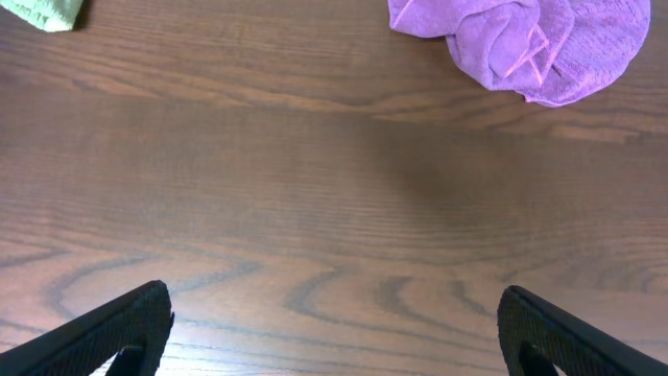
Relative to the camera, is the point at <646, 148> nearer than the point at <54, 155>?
No.
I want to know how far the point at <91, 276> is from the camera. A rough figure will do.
332 mm.
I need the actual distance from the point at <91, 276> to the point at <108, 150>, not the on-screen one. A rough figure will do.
132 mm.
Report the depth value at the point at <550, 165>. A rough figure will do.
405 mm.
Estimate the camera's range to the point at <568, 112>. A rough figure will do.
427 mm.
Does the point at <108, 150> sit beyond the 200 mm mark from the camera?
Yes.
